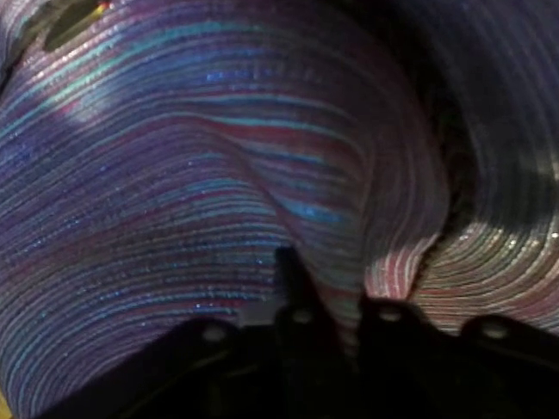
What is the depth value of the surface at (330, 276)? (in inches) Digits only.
5.6
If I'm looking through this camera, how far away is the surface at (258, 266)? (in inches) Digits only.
6.0
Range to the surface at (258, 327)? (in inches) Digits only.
5.3
